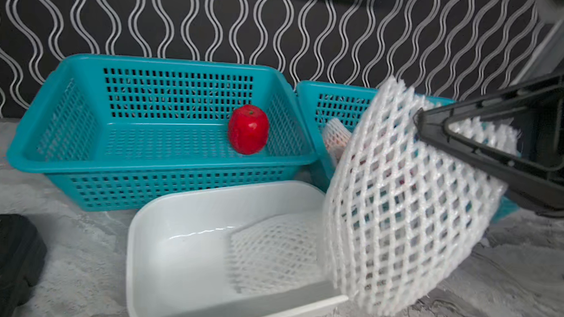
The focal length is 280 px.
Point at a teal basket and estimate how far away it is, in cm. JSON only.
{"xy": [121, 129], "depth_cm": 50.0}
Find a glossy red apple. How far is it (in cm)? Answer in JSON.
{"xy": [249, 127], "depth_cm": 46.4}
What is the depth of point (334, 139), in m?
0.436
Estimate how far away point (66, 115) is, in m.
0.387
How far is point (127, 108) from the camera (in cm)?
49.2
